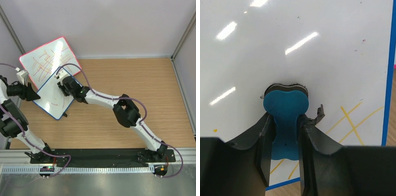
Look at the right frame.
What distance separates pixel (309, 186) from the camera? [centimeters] 7.6 centimeters
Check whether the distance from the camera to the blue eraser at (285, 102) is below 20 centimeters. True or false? true
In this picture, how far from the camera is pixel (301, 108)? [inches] 4.9 inches
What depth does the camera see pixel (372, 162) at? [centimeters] 3.3 centimeters
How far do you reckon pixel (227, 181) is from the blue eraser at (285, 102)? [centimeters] 8.2 centimeters
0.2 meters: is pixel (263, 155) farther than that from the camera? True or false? false
